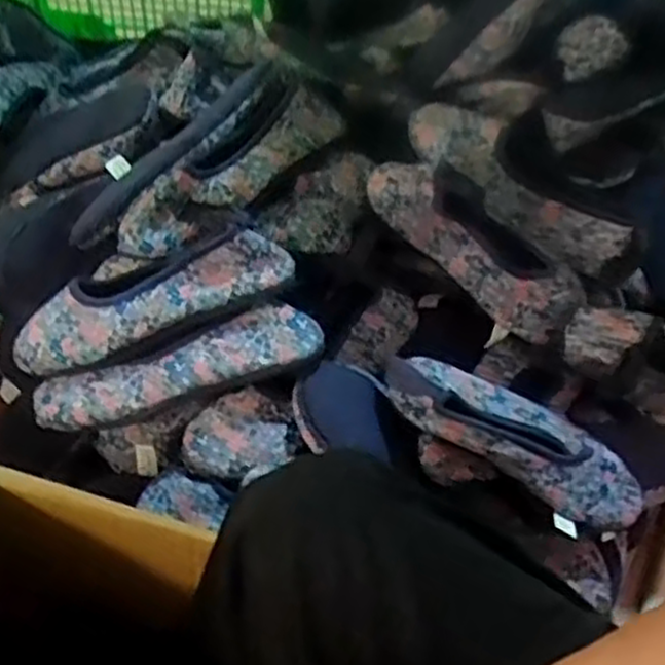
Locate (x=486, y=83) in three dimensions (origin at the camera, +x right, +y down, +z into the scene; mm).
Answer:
(166, -268, 899)

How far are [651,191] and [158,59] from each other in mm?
607

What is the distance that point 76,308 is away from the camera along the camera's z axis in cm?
72.5

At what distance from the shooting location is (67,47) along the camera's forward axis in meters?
1.219

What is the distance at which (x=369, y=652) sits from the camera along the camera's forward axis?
455mm

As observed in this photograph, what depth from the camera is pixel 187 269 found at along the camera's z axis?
714 millimetres

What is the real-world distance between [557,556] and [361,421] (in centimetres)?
23.6

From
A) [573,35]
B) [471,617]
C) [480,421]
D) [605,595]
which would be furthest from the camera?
[573,35]

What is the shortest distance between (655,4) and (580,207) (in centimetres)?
21.7

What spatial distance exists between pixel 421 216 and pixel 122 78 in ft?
1.576

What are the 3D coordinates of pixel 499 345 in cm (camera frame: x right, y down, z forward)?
(16.7, 1.4, 82.9)

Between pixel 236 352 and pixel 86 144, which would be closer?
pixel 236 352

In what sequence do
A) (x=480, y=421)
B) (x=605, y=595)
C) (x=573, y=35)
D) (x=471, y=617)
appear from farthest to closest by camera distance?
(x=573, y=35) → (x=605, y=595) → (x=480, y=421) → (x=471, y=617)

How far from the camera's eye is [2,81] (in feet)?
3.431

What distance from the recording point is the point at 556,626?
1.611ft

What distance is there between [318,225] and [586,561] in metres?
0.410

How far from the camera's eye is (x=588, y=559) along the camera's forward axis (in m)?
0.787

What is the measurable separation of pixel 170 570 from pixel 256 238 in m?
0.292

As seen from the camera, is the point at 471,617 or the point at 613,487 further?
the point at 613,487

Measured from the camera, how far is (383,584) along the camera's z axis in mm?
467

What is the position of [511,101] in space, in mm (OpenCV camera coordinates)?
(195, -251, 908)

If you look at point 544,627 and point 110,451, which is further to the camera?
point 110,451

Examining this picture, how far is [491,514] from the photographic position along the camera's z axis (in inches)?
31.06
